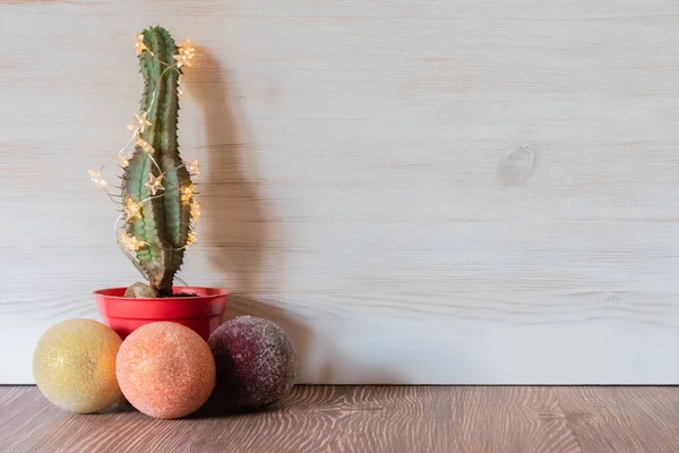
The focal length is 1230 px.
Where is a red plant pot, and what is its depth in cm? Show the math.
Location: (163, 309)
Edges: (99, 309), (225, 308)
Size in the image = √((225 − 99)² + (309 − 308)²) = 126 px
True size ≈ 10.6 cm
Depth = focal length × true size / size in the image = 1230 × 10.6 / 126 = 103.5 cm
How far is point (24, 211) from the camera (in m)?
1.11
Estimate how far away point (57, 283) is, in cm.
111.8
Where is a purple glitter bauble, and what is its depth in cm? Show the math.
Location: (252, 362)
Edges: (243, 316), (259, 408)
Size in the image = √((259 − 243)² + (408 − 316)²) = 93 px
True size ≈ 7.4 cm
Depth = focal length × true size / size in the image = 1230 × 7.4 / 93 = 97.9 cm
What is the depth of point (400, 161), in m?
1.10
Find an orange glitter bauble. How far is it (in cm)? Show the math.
Location: (165, 369)
Edges: (121, 345), (209, 394)
Size in the image = √((209 − 121)² + (394 − 345)²) = 101 px
True size ≈ 7.7 cm
Depth = focal length × true size / size in the image = 1230 × 7.7 / 101 = 93.8 cm
